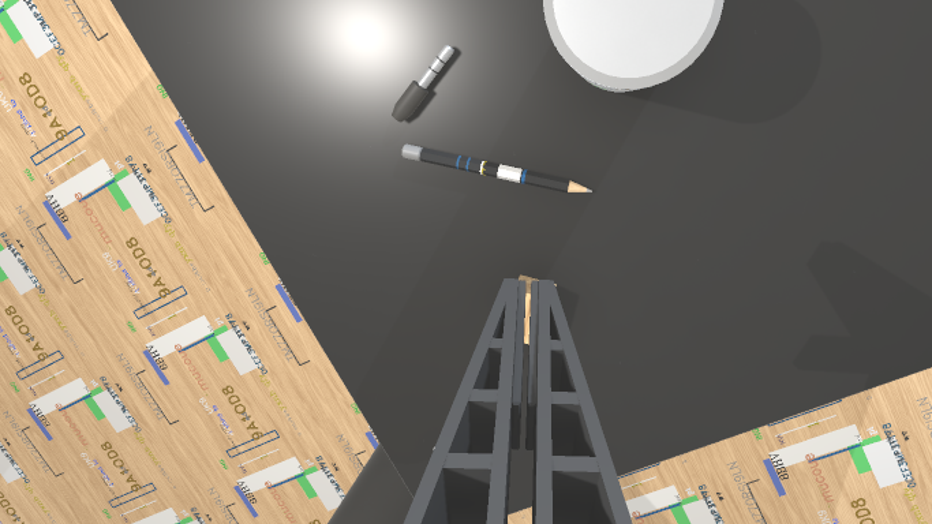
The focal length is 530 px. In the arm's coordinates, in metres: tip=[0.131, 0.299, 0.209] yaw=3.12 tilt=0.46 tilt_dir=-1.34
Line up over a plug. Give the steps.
Plug: pixel (419, 88)
Spot straight below the gripper: (576, 169)
Offset right in the picture ≈ -0.097 m
Offset up in the picture ≈ 0.046 m
Picture right, in the arm's axes = (cos(yaw), sin(yaw)) = (cos(3.12), sin(3.12)) = (-1.000, 0.022)
Picture up, in the arm's axes = (-sin(yaw), cos(yaw)) = (-0.022, -1.000)
Move = offset right × picture right + offset up × picture up = -0.097 × (-1.000, 0.022) + 0.046 × (-0.022, -1.000) = (0.096, -0.048) m
New position = tip + move = (0.131, 0.299) + (0.096, -0.048) = (0.227, 0.251) m
Length of the move = √(0.096² + (-0.048)²) = 0.107 m
Already lined up (within 0.02 m)? 0.107 ≥ 0.02, so no
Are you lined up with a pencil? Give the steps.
Pencil: pixel (491, 169)
Spot straight below the gripper: (576, 169)
Offset right in the picture ≈ -0.052 m
Offset up in the picture ≈ -0.002 m
Picture right, in the arm's axes = (cos(yaw), sin(yaw)) = (cos(3.12), sin(3.12)) = (-1.000, 0.022)
Picture up, in the arm's axes = (-sin(yaw), cos(yaw)) = (-0.022, -1.000)
Move = offset right × picture right + offset up × picture up = -0.052 × (-1.000, 0.022) + (-0.002) × (-0.022, -1.000) = (0.052, 0.001) m
New position = tip + move = (0.131, 0.299) + (0.052, 0.001) = (0.183, 0.300) m
Length of the move = √(0.052² + 0.001²) = 0.052 m
Lined up (within 0.02 m)? 0.052 ≥ 0.02, so no
